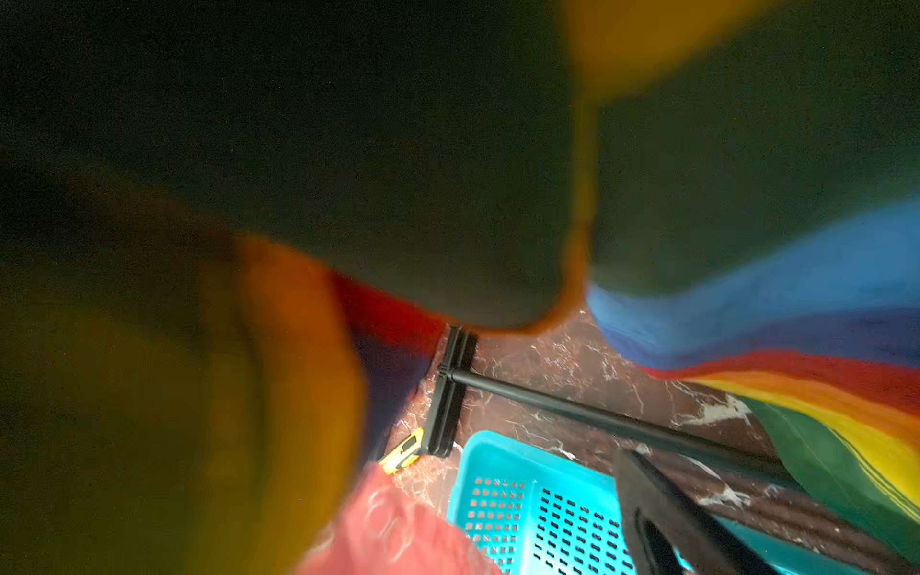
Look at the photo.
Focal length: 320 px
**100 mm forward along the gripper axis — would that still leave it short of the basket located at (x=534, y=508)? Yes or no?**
yes

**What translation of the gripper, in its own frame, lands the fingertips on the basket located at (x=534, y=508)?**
The gripper should go 9.8 cm to the right, 31.3 cm down and 17.4 cm forward.

